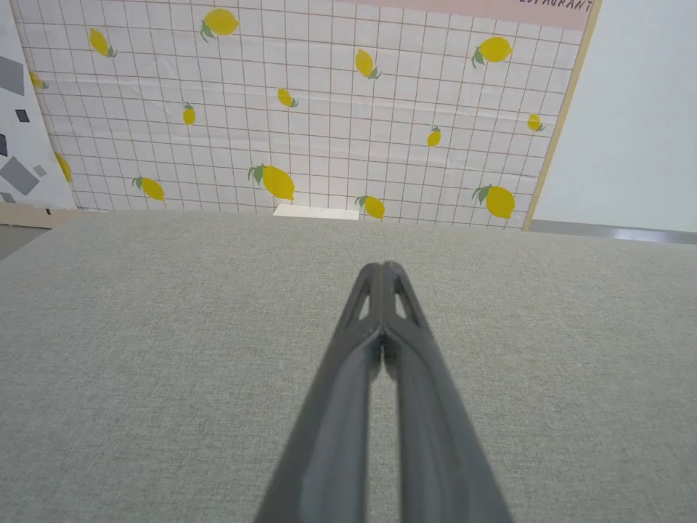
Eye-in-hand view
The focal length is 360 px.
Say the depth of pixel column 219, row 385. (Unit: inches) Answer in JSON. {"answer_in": 9.0}
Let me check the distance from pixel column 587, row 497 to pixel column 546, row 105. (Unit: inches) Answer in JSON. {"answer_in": 33.1}
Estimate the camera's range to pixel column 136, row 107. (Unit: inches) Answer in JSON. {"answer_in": 33.5}
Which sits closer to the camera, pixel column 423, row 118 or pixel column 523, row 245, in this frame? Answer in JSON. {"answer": "pixel column 523, row 245"}
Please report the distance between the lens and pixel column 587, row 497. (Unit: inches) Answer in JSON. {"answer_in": 7.0}
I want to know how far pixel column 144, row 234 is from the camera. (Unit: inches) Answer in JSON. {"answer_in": 15.6}
